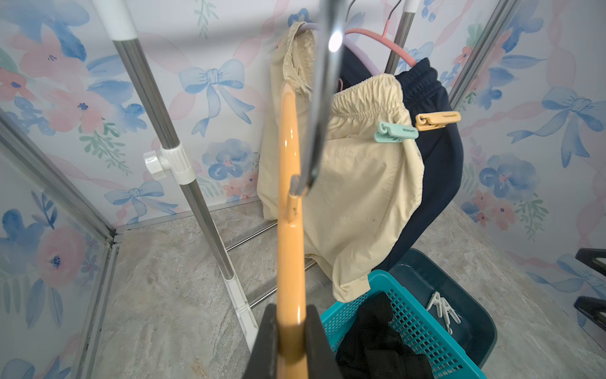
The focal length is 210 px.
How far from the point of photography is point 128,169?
557 millimetres

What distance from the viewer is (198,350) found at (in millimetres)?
456

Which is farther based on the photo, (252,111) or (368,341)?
(252,111)

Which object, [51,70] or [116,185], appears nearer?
[51,70]

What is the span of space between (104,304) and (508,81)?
48.02 inches

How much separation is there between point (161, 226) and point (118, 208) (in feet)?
0.408

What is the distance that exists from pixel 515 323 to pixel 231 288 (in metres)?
0.716

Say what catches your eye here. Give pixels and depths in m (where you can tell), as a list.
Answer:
- bare orange hanger (287, 158)
- light orange clothespin (438, 120): 0.259 m
- mint green clothespin (395, 133): 0.232 m

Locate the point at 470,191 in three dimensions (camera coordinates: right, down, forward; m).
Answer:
(0.633, -0.004, 0.781)

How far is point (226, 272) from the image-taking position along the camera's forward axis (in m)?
0.477

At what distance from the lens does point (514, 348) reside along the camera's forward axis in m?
0.499

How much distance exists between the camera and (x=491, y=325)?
46.9cm

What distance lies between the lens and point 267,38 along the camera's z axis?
472 mm

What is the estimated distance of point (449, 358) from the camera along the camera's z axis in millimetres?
407

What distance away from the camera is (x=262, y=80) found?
526 millimetres

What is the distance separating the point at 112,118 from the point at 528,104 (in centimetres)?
106.1

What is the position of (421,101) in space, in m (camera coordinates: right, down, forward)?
(0.168, -0.117, 0.289)

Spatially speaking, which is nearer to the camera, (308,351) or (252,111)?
(308,351)
